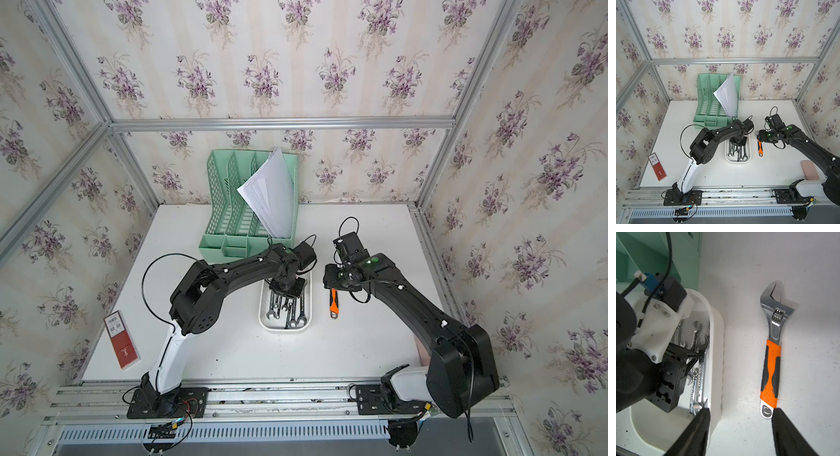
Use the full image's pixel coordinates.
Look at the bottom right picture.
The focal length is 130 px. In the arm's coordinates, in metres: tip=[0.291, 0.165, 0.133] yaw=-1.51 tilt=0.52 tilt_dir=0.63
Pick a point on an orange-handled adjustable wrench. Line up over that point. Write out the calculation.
Orange-handled adjustable wrench: at (771, 356)
Spot straight below the gripper: (760, 372)
Error right in the picture ≈ 0.019 m
Error up in the picture ≈ 0.029 m
Picture right, in the arm's axes = (cos(yaw), sin(yaw)) = (cos(-1.51), sin(-1.51)) = (0.061, -0.998)
Picture up, in the arm's axes = (-sin(yaw), cos(yaw)) = (0.998, 0.061)
Move = error right × picture right + error up × picture up = 0.019 × (0.061, -0.998) + 0.029 × (0.998, 0.061) = (0.030, -0.017) m
New position = tip + move = (0.291, 0.165) + (0.030, -0.017) = (0.321, 0.148) m
Distance to move = √(0.030² + (-0.017)²) = 0.034 m
Lined up before the move (within 0.02 m)? 0.034 ≥ 0.02, so no
